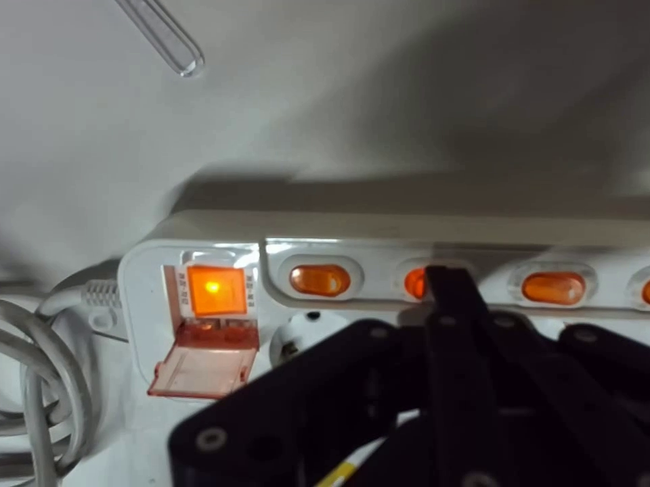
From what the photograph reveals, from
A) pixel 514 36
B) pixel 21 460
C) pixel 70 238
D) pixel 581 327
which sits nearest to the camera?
pixel 581 327

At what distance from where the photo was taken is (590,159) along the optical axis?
0.626 ft

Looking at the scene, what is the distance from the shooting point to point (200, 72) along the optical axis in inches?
7.72

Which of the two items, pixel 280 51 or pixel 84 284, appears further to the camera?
pixel 84 284

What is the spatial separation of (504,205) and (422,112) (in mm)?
52

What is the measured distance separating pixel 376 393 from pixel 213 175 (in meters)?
0.126

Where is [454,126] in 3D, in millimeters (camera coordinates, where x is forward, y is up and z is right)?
(192, 46, 51)

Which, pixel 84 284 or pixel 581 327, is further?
pixel 84 284

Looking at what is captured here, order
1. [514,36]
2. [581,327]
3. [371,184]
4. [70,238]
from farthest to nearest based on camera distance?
[70,238], [371,184], [514,36], [581,327]

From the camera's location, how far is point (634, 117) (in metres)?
0.183

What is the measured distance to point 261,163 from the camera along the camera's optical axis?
0.207 meters

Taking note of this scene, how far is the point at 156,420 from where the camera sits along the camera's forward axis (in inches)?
9.96

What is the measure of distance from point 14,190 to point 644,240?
0.255 m

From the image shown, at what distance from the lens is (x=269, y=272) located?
184 mm

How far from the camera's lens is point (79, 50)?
0.651 feet

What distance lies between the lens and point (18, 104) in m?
0.210

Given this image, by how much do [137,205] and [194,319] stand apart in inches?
2.32

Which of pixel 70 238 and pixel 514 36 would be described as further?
pixel 70 238

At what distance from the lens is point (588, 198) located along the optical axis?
0.645 feet

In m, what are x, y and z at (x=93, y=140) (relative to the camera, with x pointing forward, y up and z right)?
(0.212, 0.042, -0.095)

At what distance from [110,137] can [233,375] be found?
0.361 ft

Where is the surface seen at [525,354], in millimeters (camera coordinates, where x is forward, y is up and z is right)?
(105, -24, 44)

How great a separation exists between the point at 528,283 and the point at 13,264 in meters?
0.225
